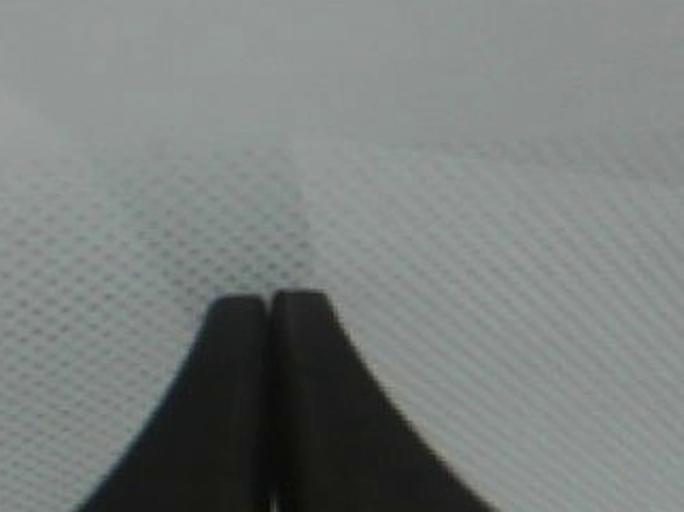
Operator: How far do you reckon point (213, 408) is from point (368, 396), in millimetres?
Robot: 14 millimetres
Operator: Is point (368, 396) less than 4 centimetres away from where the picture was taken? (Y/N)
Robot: N
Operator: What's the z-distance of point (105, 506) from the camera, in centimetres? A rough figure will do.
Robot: 8 centimetres
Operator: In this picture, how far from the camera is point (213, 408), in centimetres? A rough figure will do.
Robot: 9 centimetres
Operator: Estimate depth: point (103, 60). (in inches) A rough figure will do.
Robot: 5 inches
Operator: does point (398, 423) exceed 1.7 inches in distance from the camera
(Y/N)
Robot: Y
